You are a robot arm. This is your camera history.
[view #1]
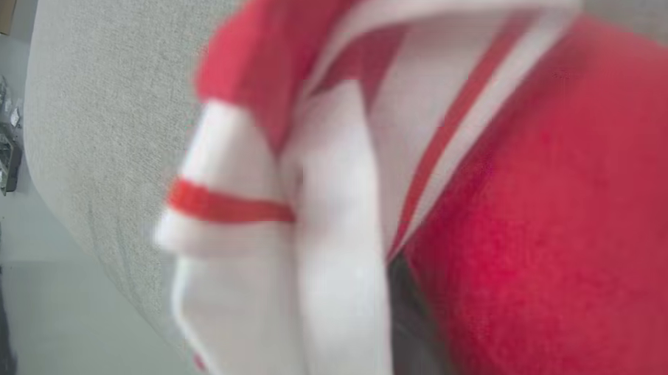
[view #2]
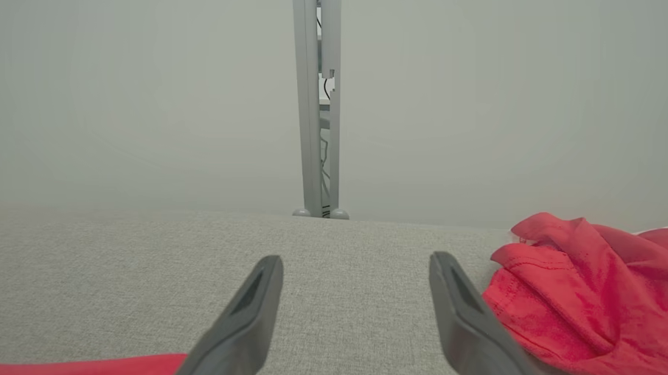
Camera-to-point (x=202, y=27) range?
24.0 inches or so.
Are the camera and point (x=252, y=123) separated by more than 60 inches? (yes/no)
No
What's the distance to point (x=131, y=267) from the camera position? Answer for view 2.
It's 12.6 inches away.
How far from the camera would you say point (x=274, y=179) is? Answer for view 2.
About 27.8 inches.
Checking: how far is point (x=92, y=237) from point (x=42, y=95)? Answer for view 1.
Close to 7.1 inches.
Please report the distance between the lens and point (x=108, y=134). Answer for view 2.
Estimated at 27.8 inches.
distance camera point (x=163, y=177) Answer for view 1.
7.8 inches from the camera.
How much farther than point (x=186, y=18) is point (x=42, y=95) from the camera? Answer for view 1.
Something like 5.7 inches.
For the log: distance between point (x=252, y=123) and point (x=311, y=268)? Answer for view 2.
Just about 16.2 inches.
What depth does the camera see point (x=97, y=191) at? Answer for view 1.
Estimated at 9.8 inches.
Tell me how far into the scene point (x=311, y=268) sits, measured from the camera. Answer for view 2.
Roughly 12.6 inches from the viewpoint.
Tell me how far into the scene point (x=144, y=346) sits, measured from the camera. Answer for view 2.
Looks like 9.3 inches.
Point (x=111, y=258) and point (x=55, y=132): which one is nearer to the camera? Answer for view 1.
Closer: point (x=111, y=258)
